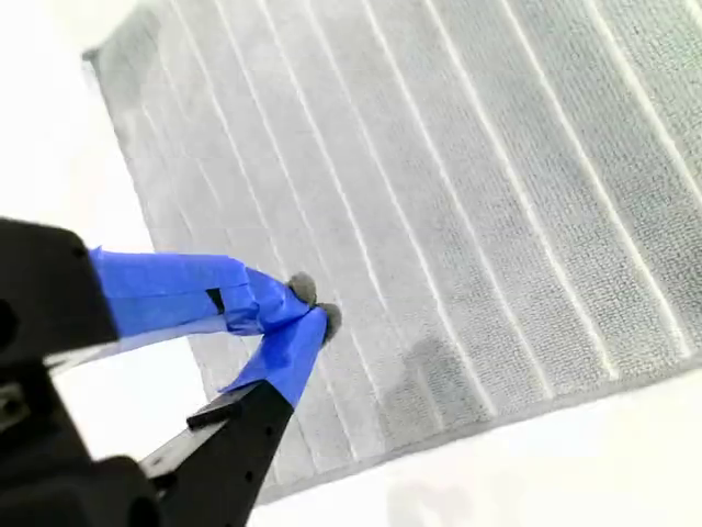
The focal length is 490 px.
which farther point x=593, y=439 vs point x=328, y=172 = point x=328, y=172
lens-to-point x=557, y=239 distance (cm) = 19.2
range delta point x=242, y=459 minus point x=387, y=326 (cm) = -14.2
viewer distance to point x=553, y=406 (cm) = 19.9
